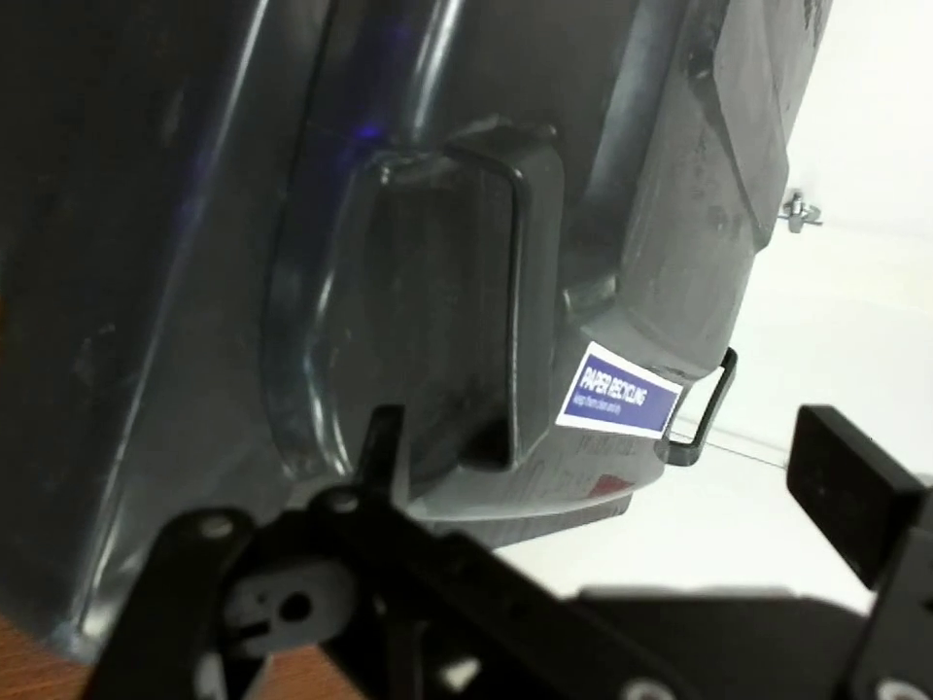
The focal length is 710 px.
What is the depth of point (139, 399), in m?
0.160
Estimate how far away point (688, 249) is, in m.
0.300
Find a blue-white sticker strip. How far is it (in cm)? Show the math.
Position in the image: (619, 394)
Endpoints: (608, 432), (636, 366)
Span in pixels = sqrt((636 - 608)^2 + (432 - 366)^2) = 72 px
Physical span: about 3.3 cm
Depth = focal length * physical span / span in pixels = 710 * 3.3 / 72 = 32.5 cm
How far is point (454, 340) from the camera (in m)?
0.207
